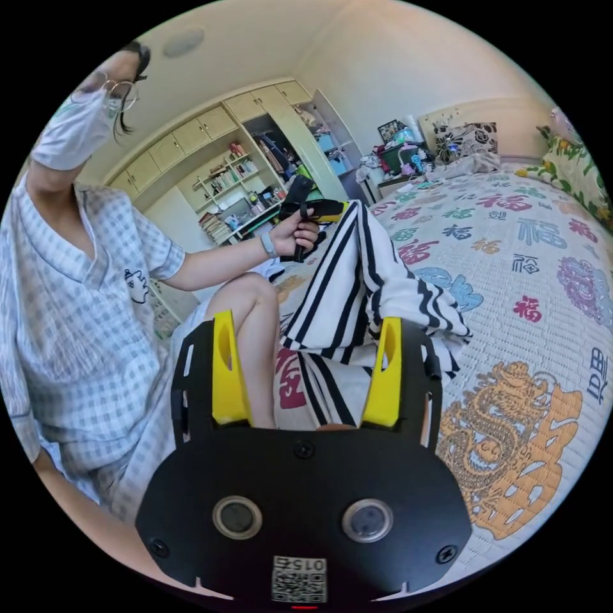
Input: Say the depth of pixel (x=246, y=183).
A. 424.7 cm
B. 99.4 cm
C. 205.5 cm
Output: C. 205.5 cm
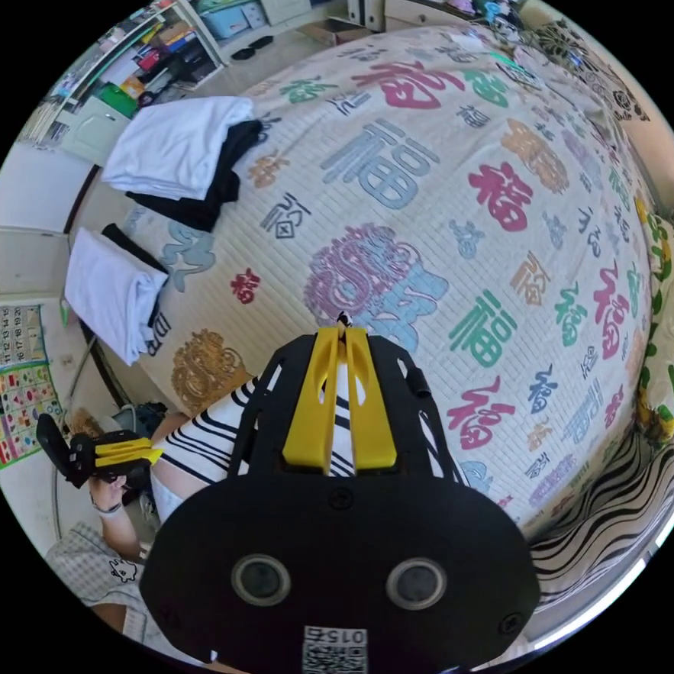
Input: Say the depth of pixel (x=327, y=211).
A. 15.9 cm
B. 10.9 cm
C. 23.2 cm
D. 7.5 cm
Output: C. 23.2 cm
